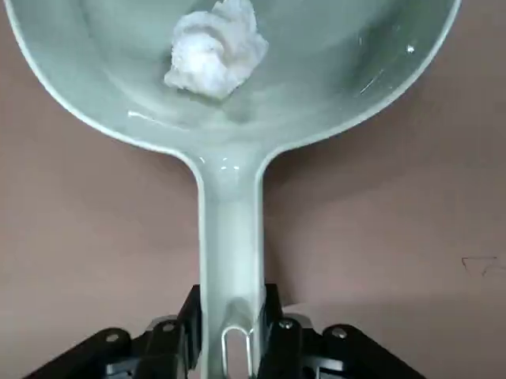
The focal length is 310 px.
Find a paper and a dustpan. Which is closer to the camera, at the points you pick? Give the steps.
Paper: at (216, 50), depth ≈ 18.8 cm
Dustpan: at (230, 189), depth ≈ 15.0 cm
Compare the depths: 15.0 < 18.8
Answer: dustpan
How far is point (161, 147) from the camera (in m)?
0.142
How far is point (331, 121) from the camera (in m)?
0.150
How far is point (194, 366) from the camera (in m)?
0.122
